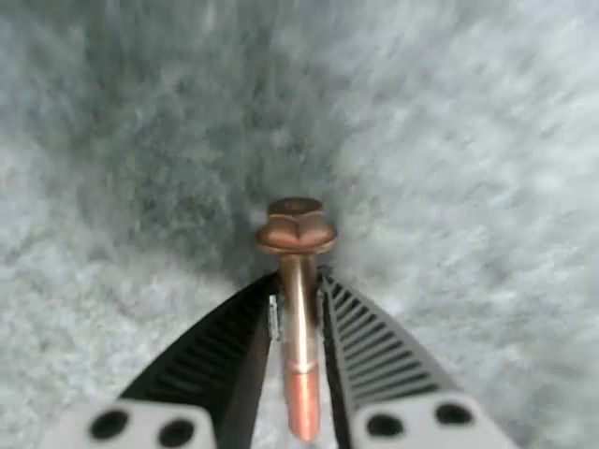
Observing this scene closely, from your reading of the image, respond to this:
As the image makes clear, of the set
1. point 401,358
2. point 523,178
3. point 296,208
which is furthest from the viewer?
point 523,178

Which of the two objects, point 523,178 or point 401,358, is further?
point 523,178

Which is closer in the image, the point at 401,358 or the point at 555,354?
the point at 401,358

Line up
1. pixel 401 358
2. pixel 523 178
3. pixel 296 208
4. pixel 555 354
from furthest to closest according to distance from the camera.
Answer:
pixel 555 354
pixel 523 178
pixel 296 208
pixel 401 358

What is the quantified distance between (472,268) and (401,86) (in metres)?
0.064

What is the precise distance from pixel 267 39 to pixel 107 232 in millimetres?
64

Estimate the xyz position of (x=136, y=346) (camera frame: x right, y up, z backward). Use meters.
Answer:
(-0.046, -0.034, -0.119)

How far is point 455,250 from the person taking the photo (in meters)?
0.135

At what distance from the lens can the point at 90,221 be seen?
0.108m

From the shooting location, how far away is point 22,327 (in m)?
0.111

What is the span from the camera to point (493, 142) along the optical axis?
0.421 ft

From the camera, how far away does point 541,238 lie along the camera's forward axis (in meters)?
0.142

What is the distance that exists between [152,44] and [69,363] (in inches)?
3.42

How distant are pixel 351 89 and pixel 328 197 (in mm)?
30

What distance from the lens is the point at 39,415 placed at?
4.66 inches

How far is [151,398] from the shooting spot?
0.081 metres

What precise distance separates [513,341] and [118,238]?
0.444 ft

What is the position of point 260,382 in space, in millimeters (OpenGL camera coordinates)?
(-10, -42, -112)

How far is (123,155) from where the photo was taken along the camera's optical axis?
4.15 inches

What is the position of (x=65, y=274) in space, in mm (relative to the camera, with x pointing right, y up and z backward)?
(-60, -13, -110)

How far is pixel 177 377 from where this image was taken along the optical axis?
88 mm

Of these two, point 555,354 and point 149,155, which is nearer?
point 149,155

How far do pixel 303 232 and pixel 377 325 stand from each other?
3.0 centimetres
